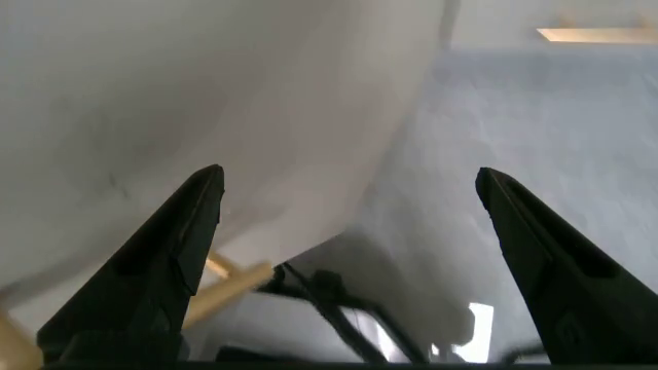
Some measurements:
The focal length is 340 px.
**Could you estimate how far the point at (315, 317) is from the camera, in centimetres? Digits only.**
53.0

**How far back from the lens is the point at (649, 109), in centimetres? Digits only.**
66.1

**Find the depth of the point at (581, 65). [centimetres] Digits only.**
68.6

**Of the point at (286, 290) and the point at (464, 209), which has the smaller depth?**
point at (286, 290)

**The point at (654, 34) or the point at (601, 213): which one is farther away from the camera?**
point at (601, 213)

